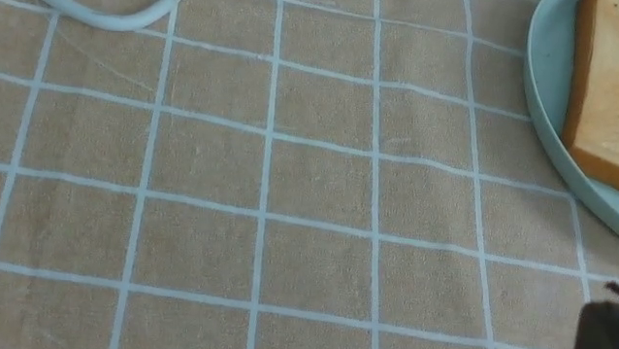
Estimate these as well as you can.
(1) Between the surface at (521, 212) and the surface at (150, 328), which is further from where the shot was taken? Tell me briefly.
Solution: The more distant is the surface at (521, 212).
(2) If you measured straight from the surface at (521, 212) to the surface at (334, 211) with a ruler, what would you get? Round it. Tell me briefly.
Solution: Roughly 0.09 meters.
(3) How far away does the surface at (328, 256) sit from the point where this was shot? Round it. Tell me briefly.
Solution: Roughly 0.35 meters from the viewpoint.
